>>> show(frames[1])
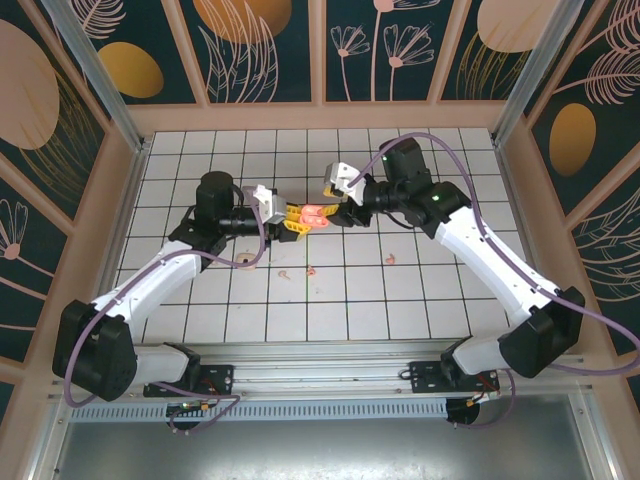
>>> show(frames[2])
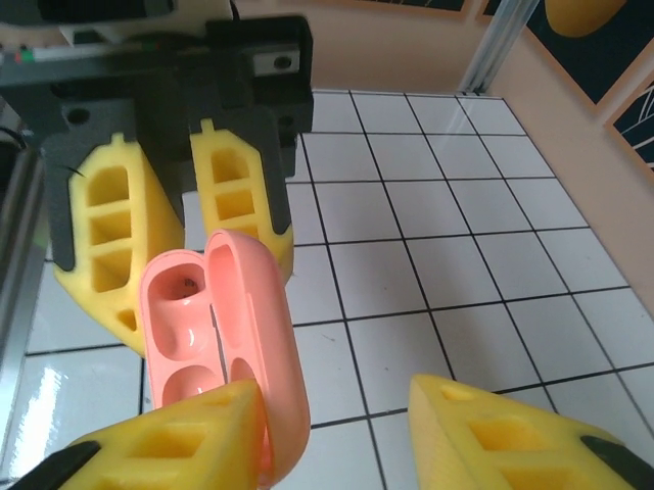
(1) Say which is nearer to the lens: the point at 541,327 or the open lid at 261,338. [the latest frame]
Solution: The open lid at 261,338.
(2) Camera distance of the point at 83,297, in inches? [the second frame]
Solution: About 4.3 in.
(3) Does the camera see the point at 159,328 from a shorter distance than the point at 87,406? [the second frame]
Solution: Yes.
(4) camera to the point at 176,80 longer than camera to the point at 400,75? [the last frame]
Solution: No.
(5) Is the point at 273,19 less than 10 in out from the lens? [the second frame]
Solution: Yes.
